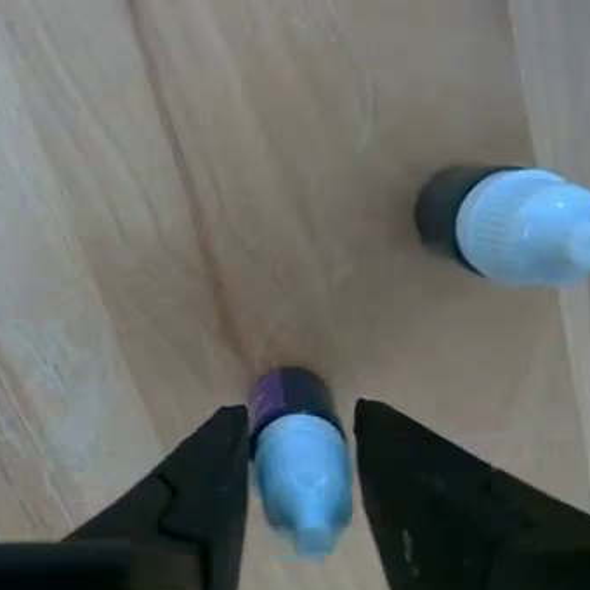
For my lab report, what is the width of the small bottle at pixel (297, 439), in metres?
0.015 m
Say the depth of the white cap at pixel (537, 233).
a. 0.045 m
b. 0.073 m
b
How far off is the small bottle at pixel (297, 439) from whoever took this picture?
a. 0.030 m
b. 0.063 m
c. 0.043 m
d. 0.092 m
d
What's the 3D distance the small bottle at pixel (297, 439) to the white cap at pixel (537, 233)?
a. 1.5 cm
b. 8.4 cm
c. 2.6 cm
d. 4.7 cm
d
